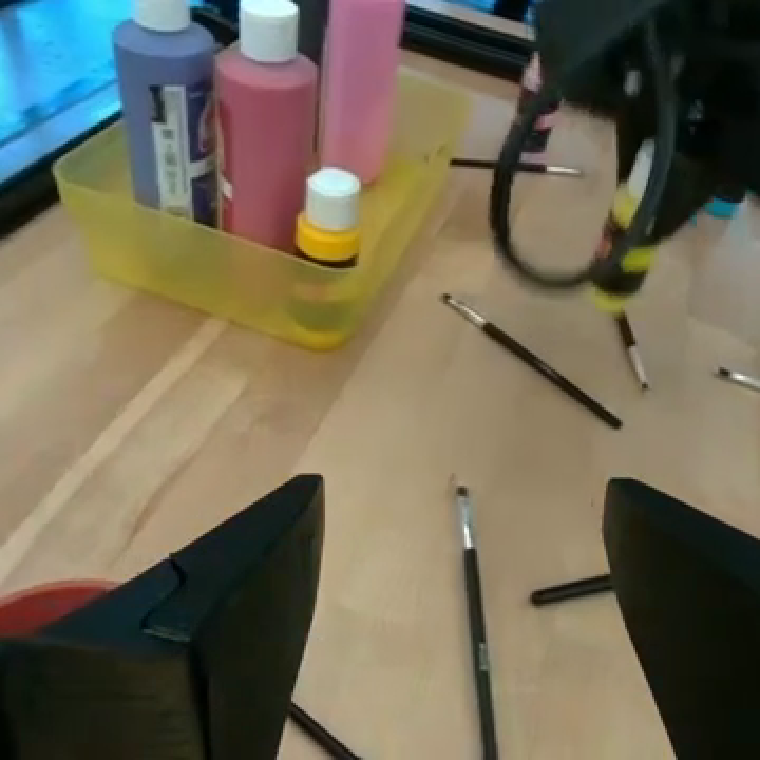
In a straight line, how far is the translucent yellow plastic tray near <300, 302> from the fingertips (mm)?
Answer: About 276 mm straight-line.
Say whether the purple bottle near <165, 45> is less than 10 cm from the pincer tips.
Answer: No.
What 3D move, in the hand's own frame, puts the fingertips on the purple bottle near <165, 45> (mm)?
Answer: Measured from the fingertips in gripper coordinates, the purple bottle near <165, 45> lies 125 mm to the left, 99 mm up and 272 mm forward.
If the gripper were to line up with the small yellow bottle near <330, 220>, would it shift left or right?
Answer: Pretty sure it's left.
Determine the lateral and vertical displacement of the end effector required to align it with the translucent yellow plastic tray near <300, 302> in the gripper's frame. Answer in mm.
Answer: It's 64 mm to the left and 29 mm down.
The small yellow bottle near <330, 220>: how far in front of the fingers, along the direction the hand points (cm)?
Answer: 25.6 cm ahead.
